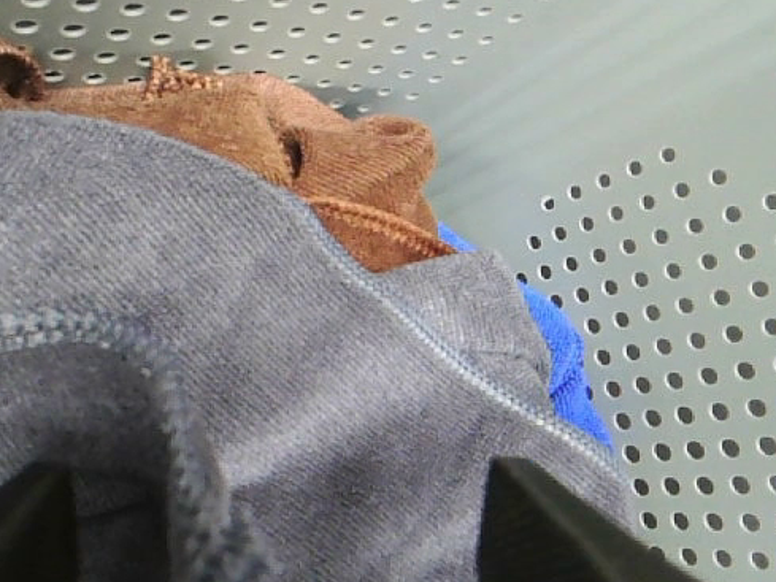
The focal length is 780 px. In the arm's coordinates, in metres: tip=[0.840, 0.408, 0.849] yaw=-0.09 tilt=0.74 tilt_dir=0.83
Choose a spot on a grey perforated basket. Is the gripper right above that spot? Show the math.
Grey perforated basket: pixel (676, 268)
Spot straight below the gripper: (170, 506)
Gap right in the picture ≈ 0.145 m
Gap up in the picture ≈ 0.065 m
Picture right, in the arm's axes = (cos(yaw), sin(yaw)) = (cos(-0.09), sin(-0.09)) = (0.996, -0.090)
Picture up, in the arm's axes = (-sin(yaw), cos(yaw)) = (0.090, 0.996)
Move = gap right × picture right + gap up × picture up = 0.145 × (0.996, -0.090) + 0.065 × (0.090, 0.996) = (0.150, 0.052) m
New position = tip + move = (0.840, 0.408) + (0.150, 0.052) = (0.990, 0.460) m
Distance to move = √(0.150² + 0.052²) = 0.159 m
Lined up (within 0.02 m)? 0.159 ≥ 0.02, so no
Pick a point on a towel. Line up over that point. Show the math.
Towel: pixel (295, 395)
Spot straight below the gripper: (170, 506)
Gap right in the picture ≈ 0.033 m
Gap up in the picture ≈ 0.024 m
Picture right, in the arm's axes = (cos(yaw), sin(yaw)) = (cos(-0.09), sin(-0.09)) = (0.996, -0.090)
Picture up, in the arm's axes = (-sin(yaw), cos(yaw)) = (0.090, 0.996)
Move = gap right × picture right + gap up × picture up = 0.033 × (0.996, -0.090) + 0.024 × (0.090, 0.996) = (0.035, 0.021) m
New position = tip + move = (0.840, 0.408) + (0.035, 0.021) = (0.875, 0.429) m
Distance to move = √(0.035² + 0.021²) = 0.041 m
Lined up to begin with (within 0.02 m)? 0.041 ≥ 0.02, so no
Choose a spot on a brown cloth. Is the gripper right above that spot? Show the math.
Brown cloth: pixel (327, 156)
Spot straight below the gripper: (170, 506)
Gap right in the picture ≈ 0.042 m
Gap up in the picture ≈ 0.085 m
Picture right, in the arm's axes = (cos(yaw), sin(yaw)) = (cos(-0.09), sin(-0.09)) = (0.996, -0.090)
Picture up, in the arm's axes = (-sin(yaw), cos(yaw)) = (0.090, 0.996)
Move = gap right × picture right + gap up × picture up = 0.042 × (0.996, -0.090) + 0.085 × (0.090, 0.996) = (0.049, 0.081) m
New position = tip + move = (0.840, 0.408) + (0.049, 0.081) = (0.889, 0.489) m
Distance to move = √(0.049² + 0.081²) = 0.095 m
Lined up (within 0.02 m)? 0.095 ≥ 0.02, so no
